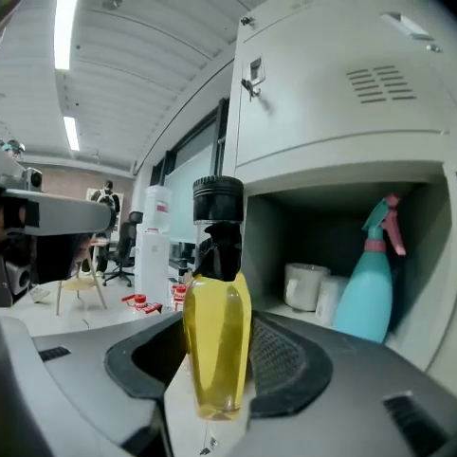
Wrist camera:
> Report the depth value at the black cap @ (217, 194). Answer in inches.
3.3 in
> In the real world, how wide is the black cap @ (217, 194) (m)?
0.032 m
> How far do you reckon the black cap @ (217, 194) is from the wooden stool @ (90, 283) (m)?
1.737 m
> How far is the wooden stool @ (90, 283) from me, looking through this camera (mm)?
1148 mm
